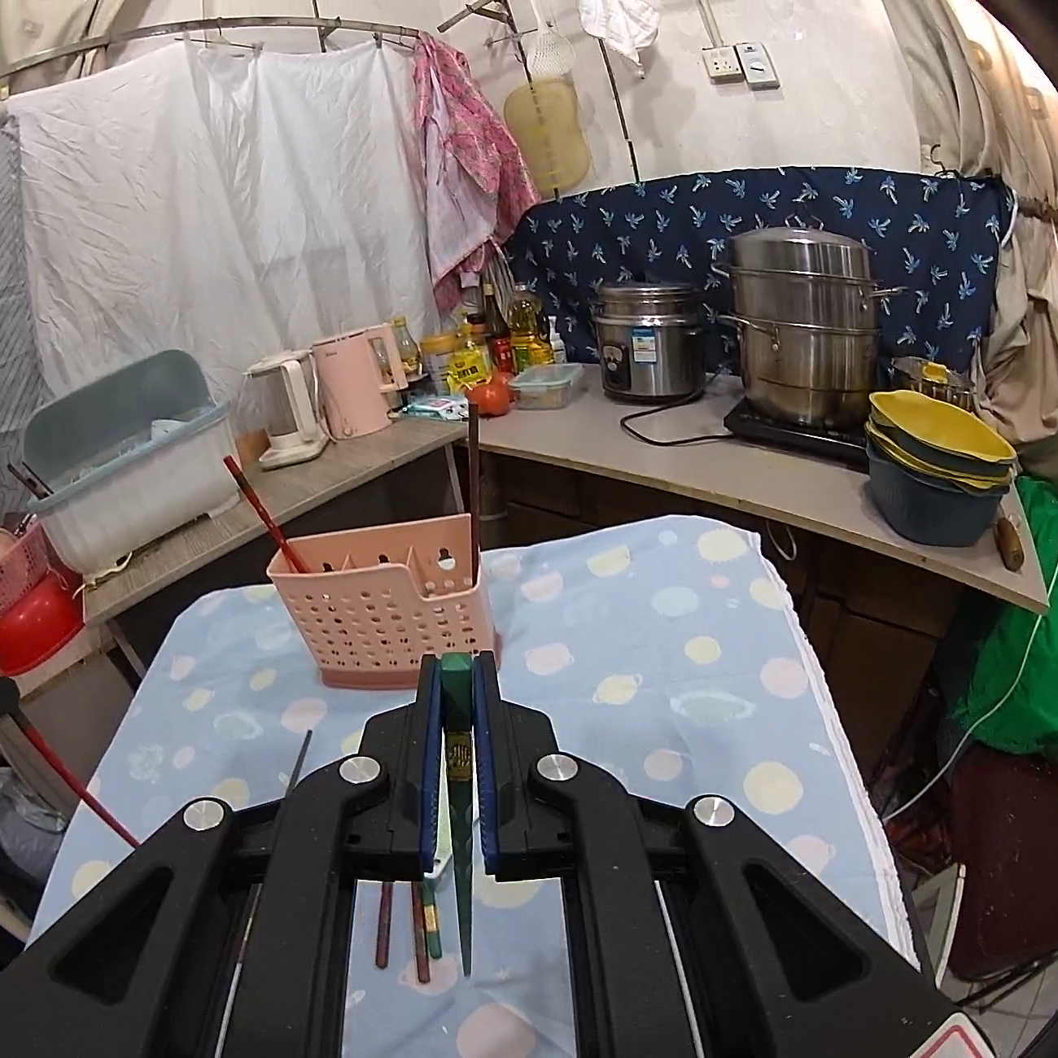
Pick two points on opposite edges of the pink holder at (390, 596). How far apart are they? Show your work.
True size ≈ 15.8 cm
Opposite edges: (369, 528), (395, 688)
Size in pixels = √((395 - 369)² + (688 - 528)²) = 162 px
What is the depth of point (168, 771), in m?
0.426
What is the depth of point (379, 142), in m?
1.039
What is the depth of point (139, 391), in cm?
81.3
